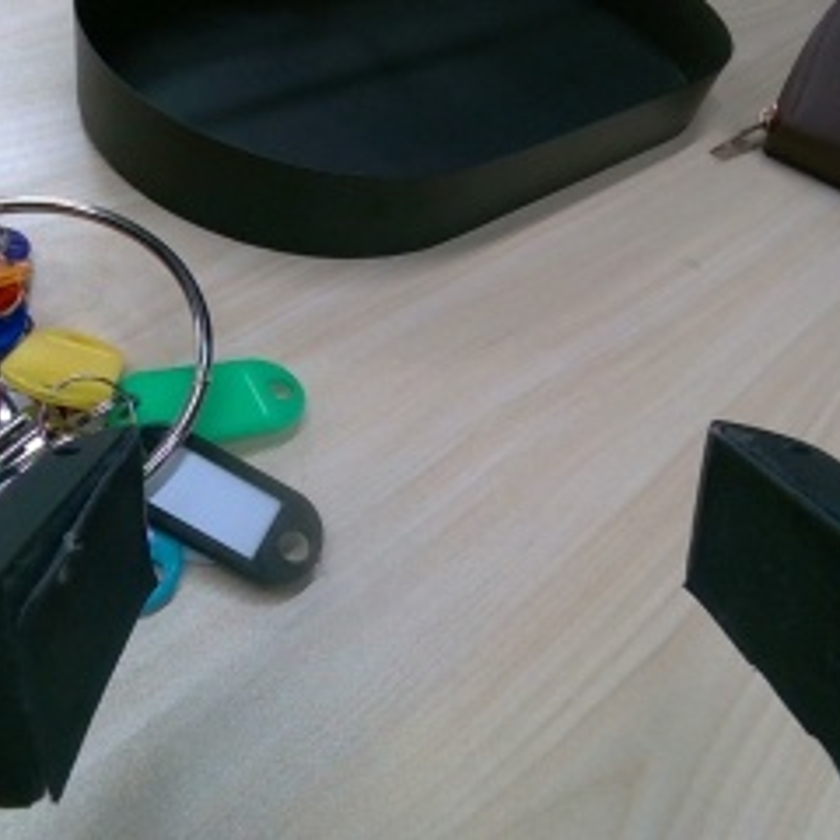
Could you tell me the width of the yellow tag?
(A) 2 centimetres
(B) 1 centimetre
(A) 2 centimetres
